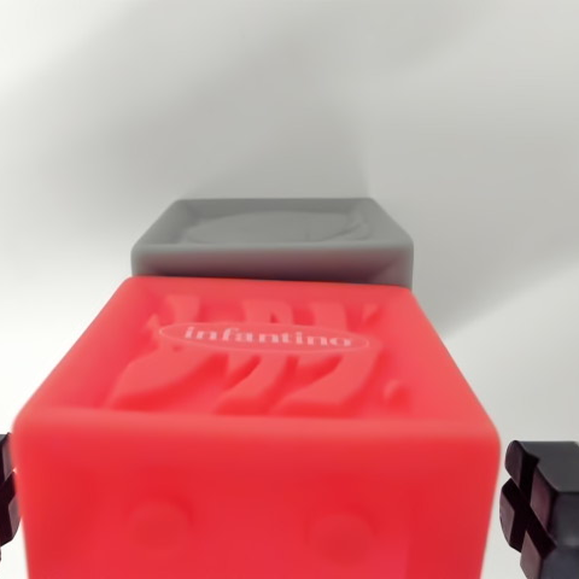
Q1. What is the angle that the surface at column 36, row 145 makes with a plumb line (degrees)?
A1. 90 deg

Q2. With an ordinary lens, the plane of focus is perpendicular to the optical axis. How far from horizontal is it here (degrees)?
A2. 17 deg

